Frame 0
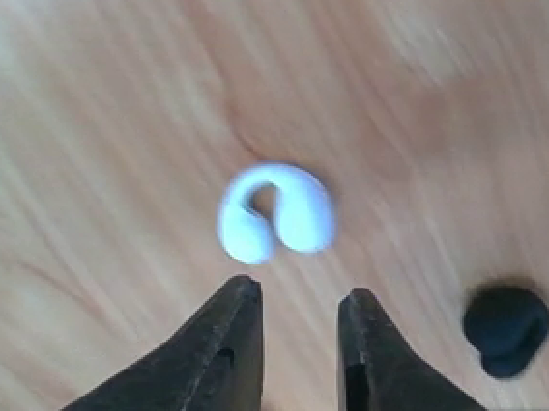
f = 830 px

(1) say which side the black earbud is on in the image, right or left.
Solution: Right
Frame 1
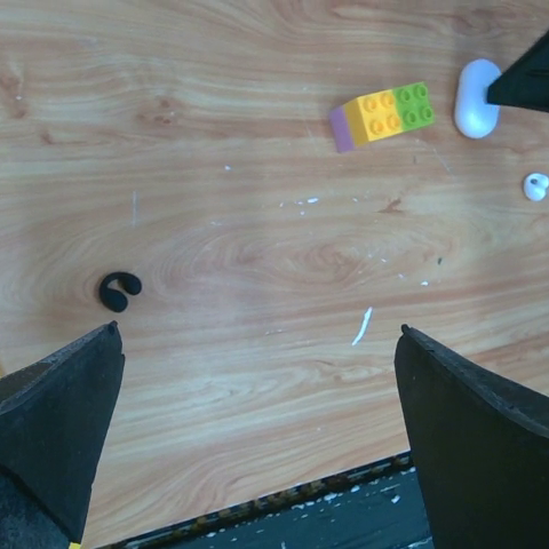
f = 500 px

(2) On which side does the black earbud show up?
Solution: Left
